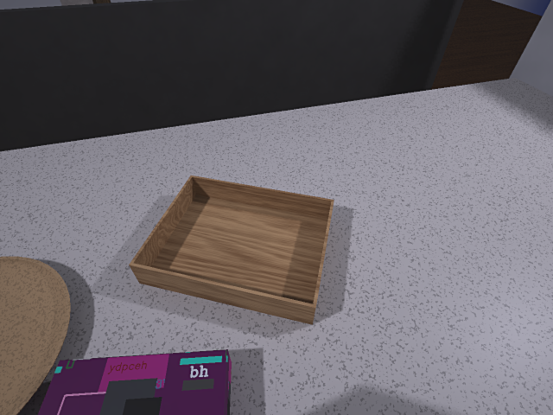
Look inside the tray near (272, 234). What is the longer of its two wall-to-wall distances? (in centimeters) 16.6cm
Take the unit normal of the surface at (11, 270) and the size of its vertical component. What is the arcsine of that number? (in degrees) 65°
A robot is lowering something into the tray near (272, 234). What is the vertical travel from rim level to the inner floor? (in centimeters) 2.9cm
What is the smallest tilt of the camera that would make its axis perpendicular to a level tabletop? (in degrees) 45°
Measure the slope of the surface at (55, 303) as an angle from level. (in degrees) 23°
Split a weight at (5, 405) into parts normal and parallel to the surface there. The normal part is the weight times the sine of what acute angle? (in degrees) 72°
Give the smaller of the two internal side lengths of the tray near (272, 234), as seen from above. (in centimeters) 12.6cm
